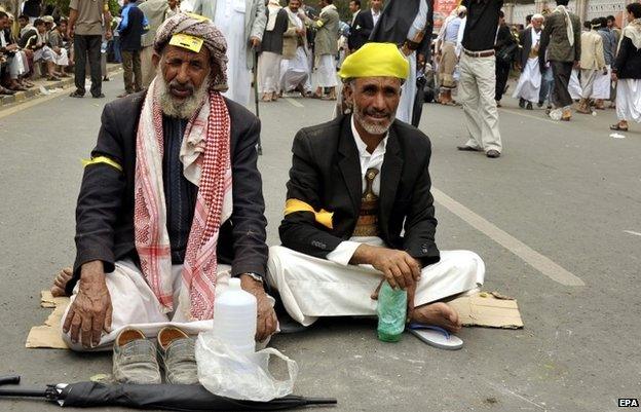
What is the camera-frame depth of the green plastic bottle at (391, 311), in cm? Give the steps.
Opposite edges: (386, 281), (386, 342)
Physical size across the view ~ 25.6 cm
Apparent size = 342 - 281 = 61 px
Focal length ~ 930 px
Depth = focal length * physical size / apparent size = 930 * 25.6 / 61 = 390.3 cm
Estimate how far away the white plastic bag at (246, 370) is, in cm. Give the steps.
Opposite edges: (194, 353), (296, 379)
Physical size across the view ~ 35.4 cm
Apparent size = sqrt((296 - 194)**2 + (379 - 353)**2) = 105 px
Depth = focal length * physical size / apparent size = 930 * 35.4 / 105 = 313.5 cm
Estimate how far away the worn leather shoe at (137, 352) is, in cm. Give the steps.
Opposite edges: (136, 329), (136, 383)
Physical size across the view ~ 19.5 cm
Apparent size = 383 - 329 = 54 px
Depth = focal length * physical size / apparent size = 930 * 19.5 / 54 = 335.8 cm
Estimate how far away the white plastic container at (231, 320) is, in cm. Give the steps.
Opposite edges: (237, 278), (233, 350)
Physical size across the view ~ 24.7 cm
Apparent size = sqrt((237 - 233)**2 + (350 - 278)**2) = 72 px
Depth = focal length * physical size / apparent size = 930 * 24.7 / 72 = 319.0 cm
